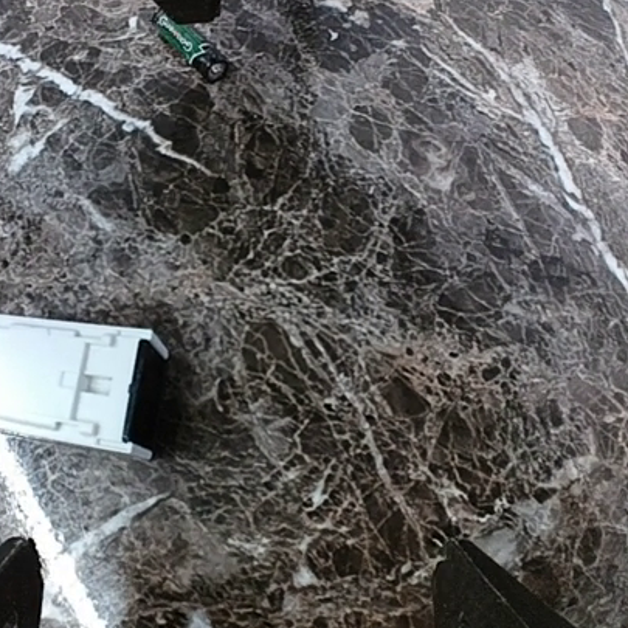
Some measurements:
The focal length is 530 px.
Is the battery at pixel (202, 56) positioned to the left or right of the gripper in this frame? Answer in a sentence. With the gripper as reference, the battery at pixel (202, 56) sits to the left.
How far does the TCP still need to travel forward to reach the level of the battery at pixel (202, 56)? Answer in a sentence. The battery at pixel (202, 56) lies ahead of the gripper tips, along the gripper axis, by 130mm.
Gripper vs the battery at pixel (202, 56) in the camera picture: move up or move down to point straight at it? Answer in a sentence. For the jaws to point directly at the battery at pixel (202, 56), the camera frame direction is up.
